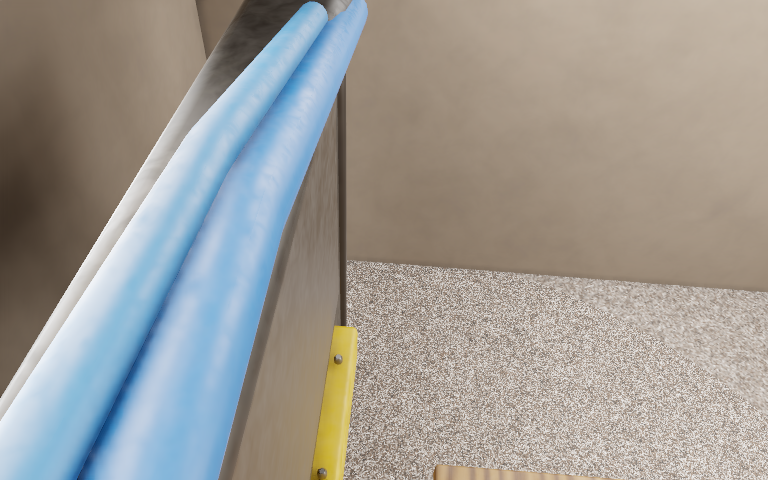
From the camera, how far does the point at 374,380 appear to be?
268.3 cm

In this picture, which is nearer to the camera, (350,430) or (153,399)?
(153,399)

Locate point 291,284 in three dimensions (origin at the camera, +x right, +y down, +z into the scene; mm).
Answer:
(-160, 77, 970)

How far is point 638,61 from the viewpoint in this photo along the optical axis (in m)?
2.298

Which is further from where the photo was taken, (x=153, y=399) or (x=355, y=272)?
(x=355, y=272)

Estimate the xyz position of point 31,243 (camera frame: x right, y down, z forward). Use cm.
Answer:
(-83.7, 0.8, 133.3)

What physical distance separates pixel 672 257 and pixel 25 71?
118.84 inches

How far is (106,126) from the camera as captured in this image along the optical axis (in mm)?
1633

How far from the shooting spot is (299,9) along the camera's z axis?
108.1cm

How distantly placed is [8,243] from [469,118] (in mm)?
1857

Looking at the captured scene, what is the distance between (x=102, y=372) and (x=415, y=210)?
8.463 feet

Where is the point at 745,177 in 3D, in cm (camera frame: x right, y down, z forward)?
(171.5, -29.6, 266.4)

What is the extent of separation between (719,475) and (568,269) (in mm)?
1205

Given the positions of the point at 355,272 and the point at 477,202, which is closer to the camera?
the point at 477,202

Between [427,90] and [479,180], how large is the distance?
560 millimetres

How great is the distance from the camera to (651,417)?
102.77 inches

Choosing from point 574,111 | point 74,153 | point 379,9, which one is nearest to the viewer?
point 74,153

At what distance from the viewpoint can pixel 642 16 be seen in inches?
85.46

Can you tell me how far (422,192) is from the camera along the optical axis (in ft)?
9.355

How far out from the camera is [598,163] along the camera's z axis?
266.0 cm

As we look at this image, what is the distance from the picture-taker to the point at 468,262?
10.459 ft

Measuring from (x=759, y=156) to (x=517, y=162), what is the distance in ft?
3.578

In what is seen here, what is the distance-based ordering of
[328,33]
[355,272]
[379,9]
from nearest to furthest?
[328,33] → [379,9] → [355,272]
